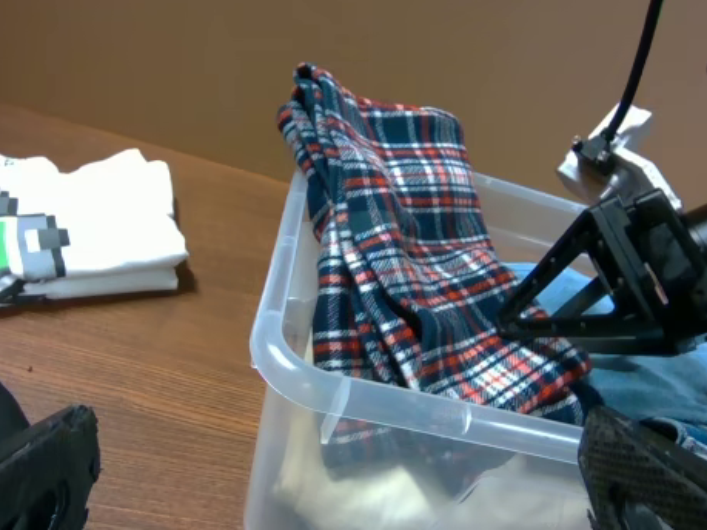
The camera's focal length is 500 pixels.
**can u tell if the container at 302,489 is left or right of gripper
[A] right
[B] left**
B

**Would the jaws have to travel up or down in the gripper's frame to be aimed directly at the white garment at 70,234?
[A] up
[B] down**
B

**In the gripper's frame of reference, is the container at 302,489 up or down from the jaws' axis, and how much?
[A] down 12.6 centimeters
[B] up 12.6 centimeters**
A

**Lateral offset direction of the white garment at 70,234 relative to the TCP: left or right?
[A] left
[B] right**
A

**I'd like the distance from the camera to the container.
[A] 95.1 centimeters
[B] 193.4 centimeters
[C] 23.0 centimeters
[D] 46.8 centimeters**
C

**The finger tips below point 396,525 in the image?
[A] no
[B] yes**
A

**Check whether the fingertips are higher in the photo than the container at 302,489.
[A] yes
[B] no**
A

